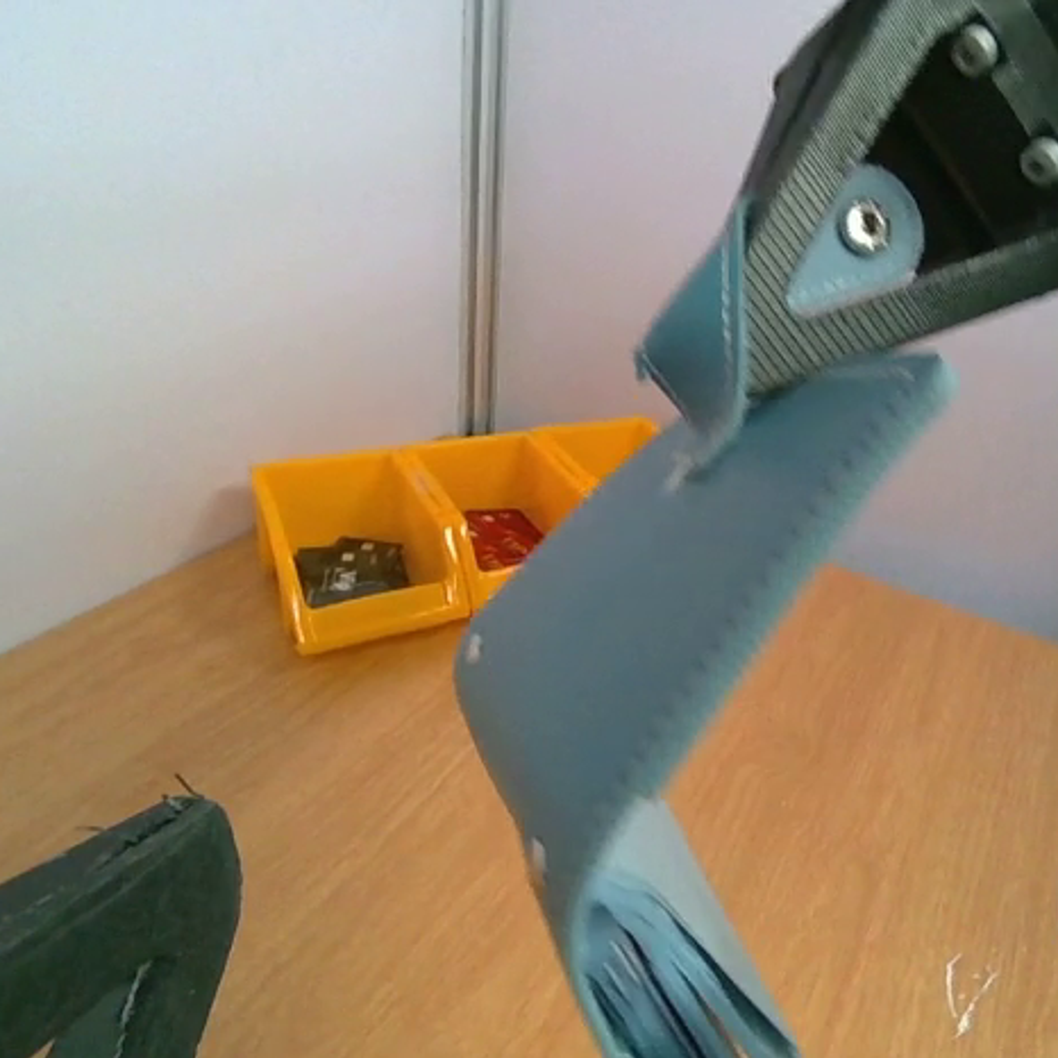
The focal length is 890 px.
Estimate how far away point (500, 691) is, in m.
0.15
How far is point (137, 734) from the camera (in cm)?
54.1
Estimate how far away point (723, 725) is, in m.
0.61
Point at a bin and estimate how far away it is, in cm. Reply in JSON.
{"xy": [316, 500], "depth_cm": 71.0}
